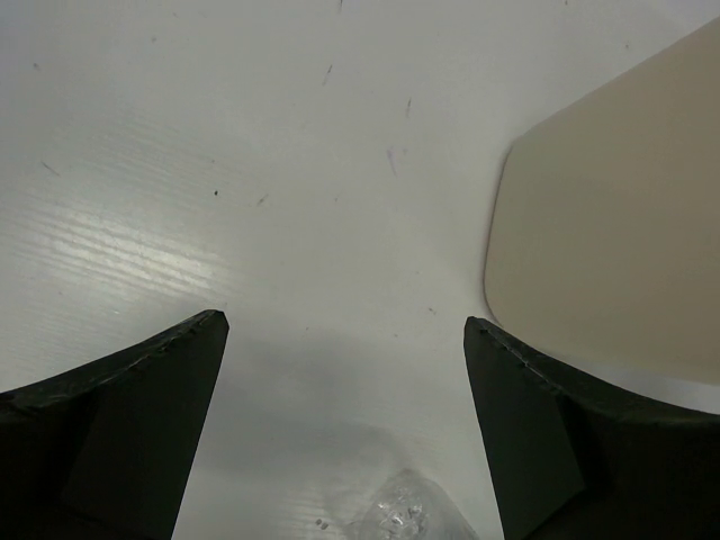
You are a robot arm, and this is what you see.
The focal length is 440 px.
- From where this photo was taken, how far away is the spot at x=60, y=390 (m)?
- 0.080 m
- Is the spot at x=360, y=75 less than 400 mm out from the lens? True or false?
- True
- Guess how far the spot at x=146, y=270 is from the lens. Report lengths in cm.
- 25.3 cm
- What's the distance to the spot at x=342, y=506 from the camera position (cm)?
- 28.6 cm
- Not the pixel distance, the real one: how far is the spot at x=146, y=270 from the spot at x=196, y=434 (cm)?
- 15.3 cm
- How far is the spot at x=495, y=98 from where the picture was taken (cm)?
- 36.0 cm
